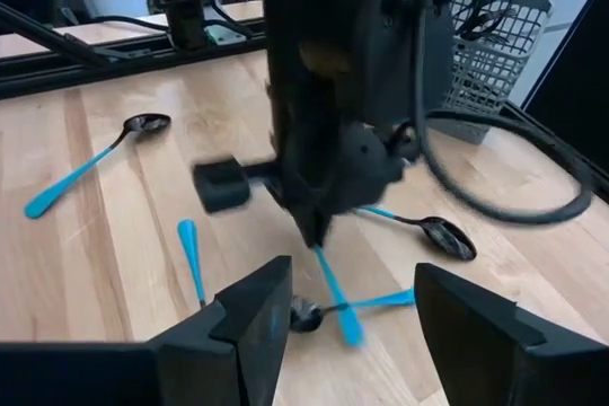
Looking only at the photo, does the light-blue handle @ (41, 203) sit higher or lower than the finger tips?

higher

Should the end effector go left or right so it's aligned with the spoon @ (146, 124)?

left

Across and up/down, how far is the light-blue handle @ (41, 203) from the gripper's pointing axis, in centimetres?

left 30.7 / down 7.6

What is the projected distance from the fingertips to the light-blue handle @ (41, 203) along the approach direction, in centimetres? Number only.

26.1

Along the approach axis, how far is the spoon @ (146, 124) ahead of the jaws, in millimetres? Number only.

372

